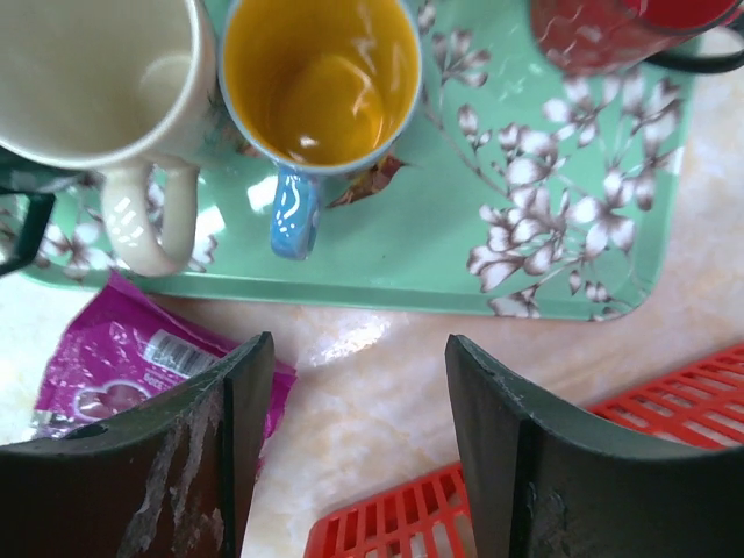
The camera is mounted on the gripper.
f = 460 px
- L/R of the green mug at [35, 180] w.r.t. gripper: left
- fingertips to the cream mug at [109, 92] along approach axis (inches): 6.0
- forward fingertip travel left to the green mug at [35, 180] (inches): 4.3
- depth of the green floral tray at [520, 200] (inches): 12.5
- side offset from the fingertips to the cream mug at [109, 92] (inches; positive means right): -5.4
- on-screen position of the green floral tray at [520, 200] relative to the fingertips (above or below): above
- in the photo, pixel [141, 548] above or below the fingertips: below
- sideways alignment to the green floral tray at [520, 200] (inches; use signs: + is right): 4.3
